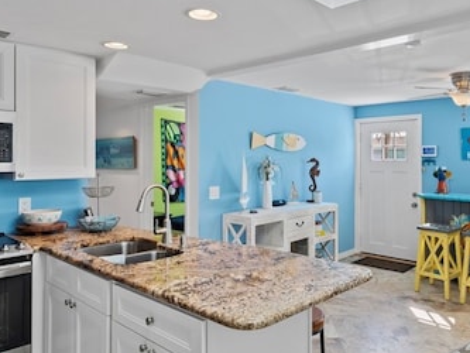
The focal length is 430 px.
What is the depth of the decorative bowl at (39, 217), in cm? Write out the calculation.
Opposite edges: (21, 216), (61, 216)
Physical size: about 27.5 cm
Size in pixels = 61 - 21 = 40 px
Distance = focal length * physical size / size in pixels = 430 * 27.5 / 40 = 295.6 cm
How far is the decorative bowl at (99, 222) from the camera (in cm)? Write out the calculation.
Opposite edges: (77, 224), (118, 223)
Physical size: about 28.8 cm
Size in pixels = sqrt((118 - 77)^2 + (224 - 223)^2) = 41 px
Distance = focal length * physical size / size in pixels = 430 * 28.8 / 41 = 302.0 cm
